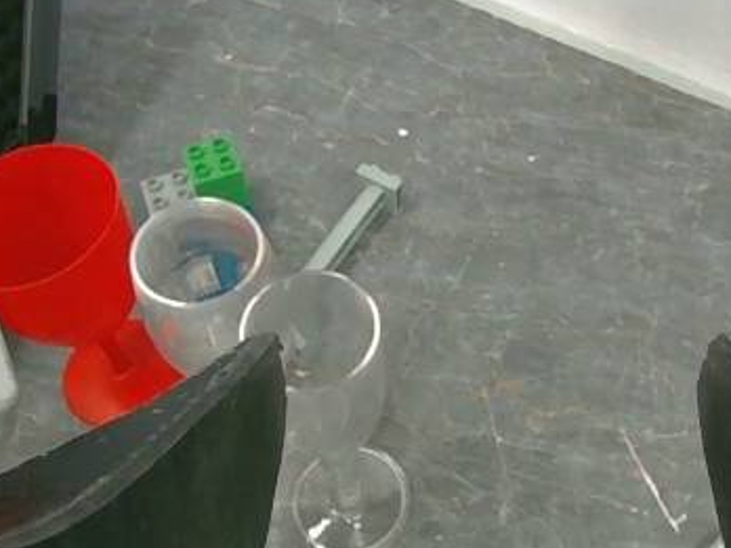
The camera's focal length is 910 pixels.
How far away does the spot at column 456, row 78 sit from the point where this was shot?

Roughly 27.9 in.

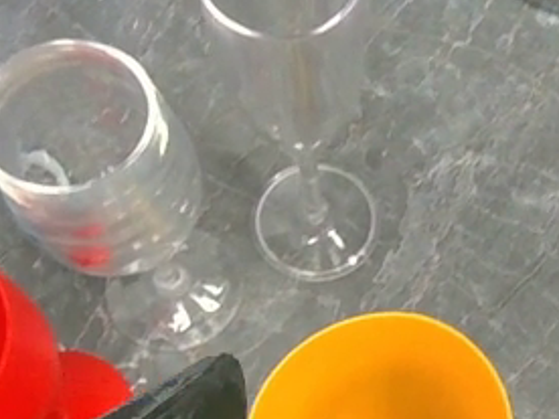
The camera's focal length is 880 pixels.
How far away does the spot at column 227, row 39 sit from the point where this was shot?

Roughly 11.7 in.

